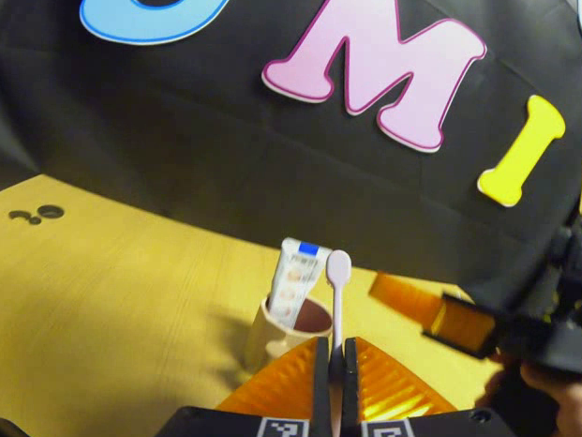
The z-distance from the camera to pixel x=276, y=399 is 3.2 inches.
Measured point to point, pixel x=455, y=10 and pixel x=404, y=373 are 24.4 inches apart.
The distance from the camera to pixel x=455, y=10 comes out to 14.2 inches.
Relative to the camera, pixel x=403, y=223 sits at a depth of 23.8 inches.
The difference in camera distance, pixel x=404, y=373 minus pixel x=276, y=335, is -6.0 inches.
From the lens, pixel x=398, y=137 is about 19.7 inches away.
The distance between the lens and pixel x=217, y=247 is 21.0 inches.
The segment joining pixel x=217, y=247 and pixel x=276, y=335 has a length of 12.5 inches.
